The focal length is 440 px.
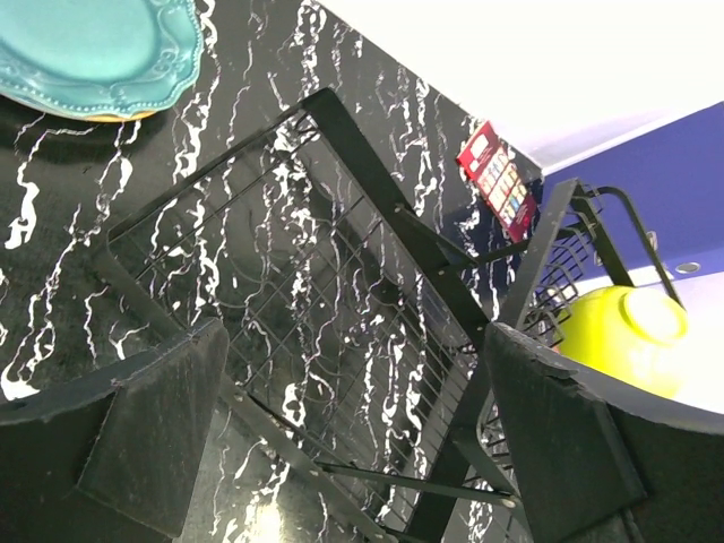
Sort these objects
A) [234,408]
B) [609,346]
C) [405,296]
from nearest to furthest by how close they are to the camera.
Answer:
[609,346]
[234,408]
[405,296]

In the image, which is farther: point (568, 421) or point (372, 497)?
point (372, 497)

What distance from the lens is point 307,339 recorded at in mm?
457

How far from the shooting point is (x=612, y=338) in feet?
1.13

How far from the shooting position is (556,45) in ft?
2.09

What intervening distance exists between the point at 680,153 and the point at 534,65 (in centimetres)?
28.7

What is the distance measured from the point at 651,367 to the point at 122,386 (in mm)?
371

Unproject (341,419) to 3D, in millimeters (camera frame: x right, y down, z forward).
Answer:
(-24, 151, 463)

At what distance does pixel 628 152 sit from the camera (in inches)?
31.41

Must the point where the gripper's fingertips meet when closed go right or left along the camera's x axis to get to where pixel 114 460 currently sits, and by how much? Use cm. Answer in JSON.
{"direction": "left", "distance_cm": 4.4}

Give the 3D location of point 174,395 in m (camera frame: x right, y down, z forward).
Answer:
(-0.046, 0.029, 0.107)

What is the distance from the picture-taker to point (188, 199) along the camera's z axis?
406mm

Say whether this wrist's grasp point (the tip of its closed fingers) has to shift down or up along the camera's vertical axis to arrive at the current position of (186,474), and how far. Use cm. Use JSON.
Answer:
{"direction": "down", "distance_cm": 3.3}

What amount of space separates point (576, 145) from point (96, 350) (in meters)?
0.87

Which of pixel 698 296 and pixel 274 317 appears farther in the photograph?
pixel 698 296

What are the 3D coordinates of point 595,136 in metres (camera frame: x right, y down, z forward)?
(0.440, -0.264, 0.829)

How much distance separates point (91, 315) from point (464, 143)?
0.62m

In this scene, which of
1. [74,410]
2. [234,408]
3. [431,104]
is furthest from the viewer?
[431,104]

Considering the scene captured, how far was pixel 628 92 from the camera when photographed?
2.352 ft

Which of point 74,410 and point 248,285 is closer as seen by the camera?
point 74,410

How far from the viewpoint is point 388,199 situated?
50.4cm

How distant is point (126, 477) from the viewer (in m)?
0.09

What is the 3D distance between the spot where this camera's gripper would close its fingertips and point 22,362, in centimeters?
28.2

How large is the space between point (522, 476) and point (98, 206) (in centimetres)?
36.7

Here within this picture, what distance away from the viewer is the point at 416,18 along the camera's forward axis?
1.992 feet

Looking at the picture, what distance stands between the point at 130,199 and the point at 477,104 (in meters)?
0.60

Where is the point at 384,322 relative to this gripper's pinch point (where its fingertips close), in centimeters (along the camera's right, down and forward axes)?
(2.6, 3.8, 38.5)
